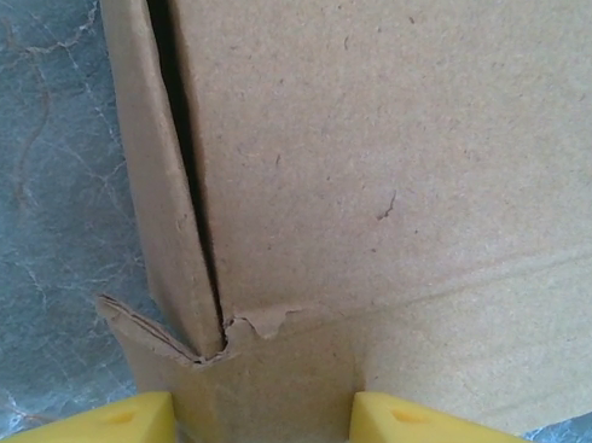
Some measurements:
what's the real distance the surface at (491,392) to the surface at (3,182)
Use cm. Answer in JSON.
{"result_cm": 12.2}
Which has the larger depth value, the surface at (29,134) or the surface at (407,437)? Answer in JSON.
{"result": "surface at (29,134)"}
Identify the one closer to the camera: the surface at (11,356) or the surface at (187,278). Answer in JSON.
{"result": "surface at (187,278)"}
How far back from the lens is the surface at (3,182)? Use cm. Answer in JSON.
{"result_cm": 10.7}
